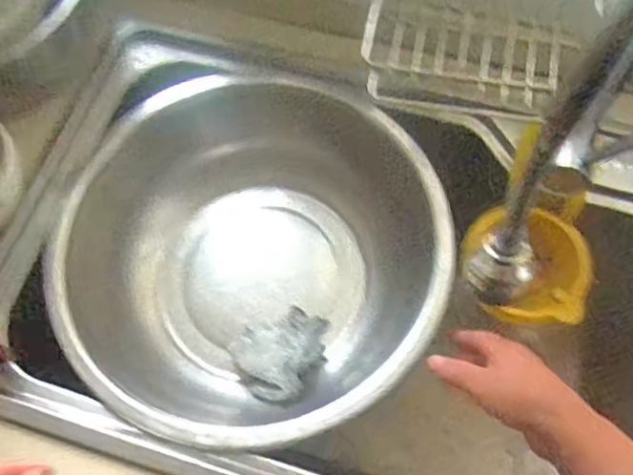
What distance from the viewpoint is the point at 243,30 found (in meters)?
0.684

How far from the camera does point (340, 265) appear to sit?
702 millimetres

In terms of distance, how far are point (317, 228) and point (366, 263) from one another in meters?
0.072

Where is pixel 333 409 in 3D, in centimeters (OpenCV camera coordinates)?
(1.5, 15.5, 55.1)

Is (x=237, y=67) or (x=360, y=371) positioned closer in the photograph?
(x=360, y=371)

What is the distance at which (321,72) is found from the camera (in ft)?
2.205

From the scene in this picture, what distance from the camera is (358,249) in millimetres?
701

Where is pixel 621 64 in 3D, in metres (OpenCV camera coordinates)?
(0.144, -0.082, 0.289)

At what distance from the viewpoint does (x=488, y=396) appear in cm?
45.5

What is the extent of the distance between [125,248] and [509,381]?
0.419 meters

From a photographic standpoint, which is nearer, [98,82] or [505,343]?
[505,343]

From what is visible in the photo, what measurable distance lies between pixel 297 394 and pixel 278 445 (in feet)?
0.311

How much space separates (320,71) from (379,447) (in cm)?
42.7

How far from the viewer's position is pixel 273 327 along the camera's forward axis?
2.092 feet

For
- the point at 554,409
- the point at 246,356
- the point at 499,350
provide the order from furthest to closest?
the point at 246,356
the point at 499,350
the point at 554,409

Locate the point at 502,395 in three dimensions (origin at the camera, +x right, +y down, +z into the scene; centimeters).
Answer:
(13.7, 11.6, 44.8)

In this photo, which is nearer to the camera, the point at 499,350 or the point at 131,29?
the point at 499,350

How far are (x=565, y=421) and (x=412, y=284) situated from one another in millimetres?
246

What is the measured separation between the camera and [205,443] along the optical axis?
1.704ft

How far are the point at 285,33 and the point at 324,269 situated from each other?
0.873 ft

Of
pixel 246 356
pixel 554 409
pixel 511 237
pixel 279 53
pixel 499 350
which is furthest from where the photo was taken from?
pixel 279 53

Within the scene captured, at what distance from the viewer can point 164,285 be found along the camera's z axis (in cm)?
68.3

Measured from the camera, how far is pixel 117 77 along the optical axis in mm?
693
